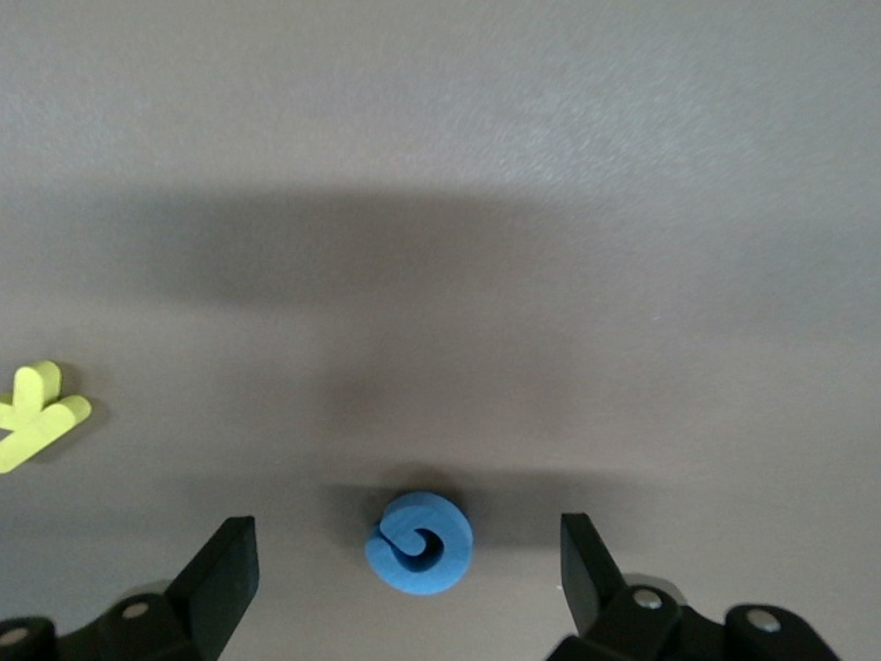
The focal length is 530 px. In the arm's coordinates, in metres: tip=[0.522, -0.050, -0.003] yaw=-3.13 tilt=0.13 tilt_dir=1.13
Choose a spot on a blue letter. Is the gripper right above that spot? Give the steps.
Blue letter: at (420, 544)
Going straight down, the gripper lands at: (408, 526)
Gap right in the image ≈ 0.004 m
Gap up in the image ≈ -0.004 m
Image right, in the arm's axes = (cos(yaw), sin(yaw)) = (cos(-3.13), sin(-3.13)) = (-1.000, -0.012)
Image up, in the arm's axes = (-sin(yaw), cos(yaw)) = (0.012, -1.000)
Move = gap right × image right + gap up × image up = 0.004 × (-1.000, -0.012) + (-0.004) × (0.012, -1.000) = (-0.004, 0.004) m
Target = tip + move = (0.522, -0.050) + (-0.004, 0.004) = (0.518, -0.046) m
Distance to move = √((-0.004)² + 0.004²) = 0.006 m
Lined up (within 0.02 m)? 0.006 < 0.02, so yes
